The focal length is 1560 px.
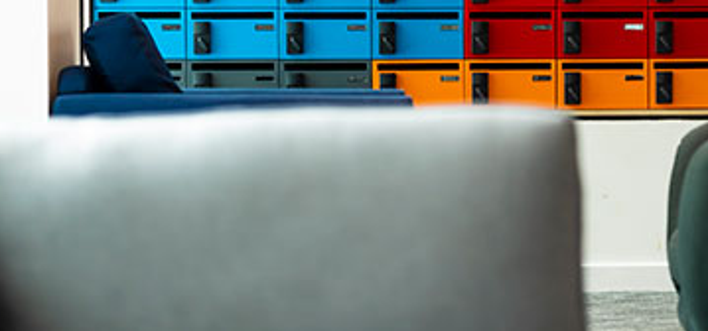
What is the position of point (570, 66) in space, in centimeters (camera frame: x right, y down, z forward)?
(80, -37, 570)

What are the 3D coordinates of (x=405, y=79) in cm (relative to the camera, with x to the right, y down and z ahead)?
(19, -32, 575)

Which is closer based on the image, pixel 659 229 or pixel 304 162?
pixel 304 162

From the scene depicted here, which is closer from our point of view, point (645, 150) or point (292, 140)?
point (292, 140)

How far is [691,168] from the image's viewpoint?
2937mm

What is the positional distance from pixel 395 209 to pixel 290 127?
132 millimetres

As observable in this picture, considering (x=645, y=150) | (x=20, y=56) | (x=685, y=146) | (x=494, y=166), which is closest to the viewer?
(x=494, y=166)

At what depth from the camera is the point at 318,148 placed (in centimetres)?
150

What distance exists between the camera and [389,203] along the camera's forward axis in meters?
1.49

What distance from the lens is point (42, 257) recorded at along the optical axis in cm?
152

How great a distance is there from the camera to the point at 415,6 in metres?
5.73

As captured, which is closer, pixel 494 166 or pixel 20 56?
pixel 494 166

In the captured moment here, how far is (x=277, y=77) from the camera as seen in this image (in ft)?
18.9

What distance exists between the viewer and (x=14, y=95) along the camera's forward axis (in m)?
4.14

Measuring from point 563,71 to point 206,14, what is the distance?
1322 millimetres

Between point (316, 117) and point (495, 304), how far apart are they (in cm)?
25

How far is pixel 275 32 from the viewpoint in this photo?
574cm

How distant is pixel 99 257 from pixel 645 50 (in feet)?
14.4

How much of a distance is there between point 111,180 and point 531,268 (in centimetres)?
41

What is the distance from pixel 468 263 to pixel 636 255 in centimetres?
425

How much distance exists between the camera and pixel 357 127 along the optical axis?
1517mm

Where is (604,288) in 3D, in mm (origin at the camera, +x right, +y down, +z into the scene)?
(904, 447, 5591)

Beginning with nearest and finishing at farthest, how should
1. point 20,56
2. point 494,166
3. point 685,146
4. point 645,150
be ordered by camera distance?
1. point 494,166
2. point 685,146
3. point 20,56
4. point 645,150
